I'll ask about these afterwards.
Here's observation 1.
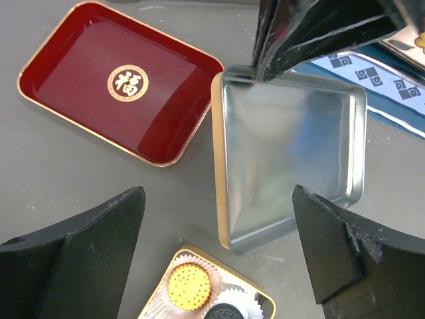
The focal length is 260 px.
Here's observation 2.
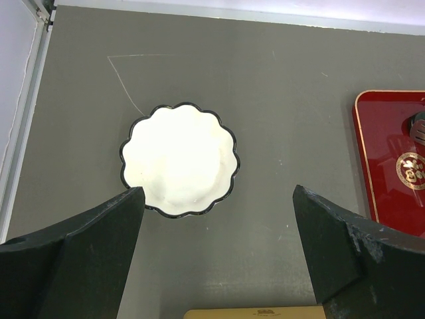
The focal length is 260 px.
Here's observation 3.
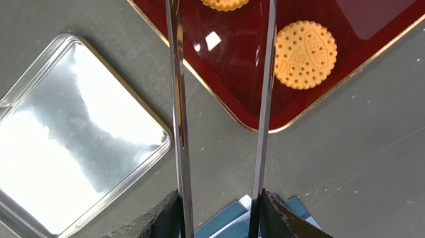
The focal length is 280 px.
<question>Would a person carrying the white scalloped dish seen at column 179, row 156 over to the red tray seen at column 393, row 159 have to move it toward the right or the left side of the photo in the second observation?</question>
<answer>right</answer>
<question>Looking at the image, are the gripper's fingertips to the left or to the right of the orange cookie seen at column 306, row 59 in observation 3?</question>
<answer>left</answer>
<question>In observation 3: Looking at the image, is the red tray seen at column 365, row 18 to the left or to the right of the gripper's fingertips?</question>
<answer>right</answer>
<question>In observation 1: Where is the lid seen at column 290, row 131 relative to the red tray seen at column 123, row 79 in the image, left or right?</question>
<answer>right</answer>
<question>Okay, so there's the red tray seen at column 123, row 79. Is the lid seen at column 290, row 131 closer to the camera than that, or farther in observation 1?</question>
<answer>closer</answer>
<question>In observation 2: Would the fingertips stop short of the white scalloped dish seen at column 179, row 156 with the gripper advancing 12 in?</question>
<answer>Nope.</answer>
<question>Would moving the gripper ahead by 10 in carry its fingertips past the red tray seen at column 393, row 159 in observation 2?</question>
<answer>Yep.</answer>
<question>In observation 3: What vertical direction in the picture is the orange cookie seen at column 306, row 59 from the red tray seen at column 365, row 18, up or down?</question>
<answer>down</answer>
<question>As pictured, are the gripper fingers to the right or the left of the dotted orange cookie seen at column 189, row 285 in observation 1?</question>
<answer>right</answer>
